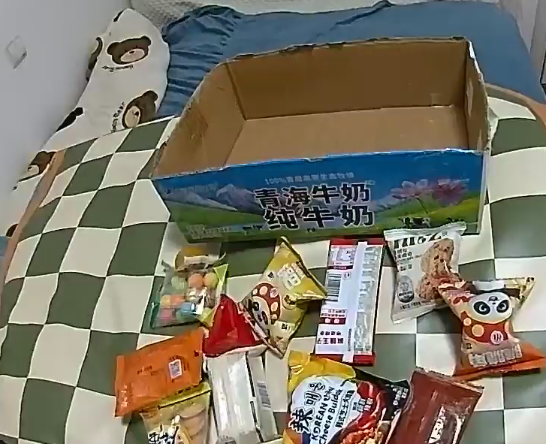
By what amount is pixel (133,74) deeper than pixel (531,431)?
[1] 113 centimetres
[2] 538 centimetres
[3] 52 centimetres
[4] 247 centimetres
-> [1]
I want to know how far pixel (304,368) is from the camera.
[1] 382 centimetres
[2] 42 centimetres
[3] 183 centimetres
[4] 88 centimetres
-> [2]
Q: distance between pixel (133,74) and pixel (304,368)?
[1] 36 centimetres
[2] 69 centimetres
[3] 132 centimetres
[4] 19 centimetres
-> [3]
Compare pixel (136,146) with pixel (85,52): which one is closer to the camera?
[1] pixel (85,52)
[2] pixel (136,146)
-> [2]
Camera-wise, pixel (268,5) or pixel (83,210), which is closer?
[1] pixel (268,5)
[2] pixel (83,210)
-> [2]
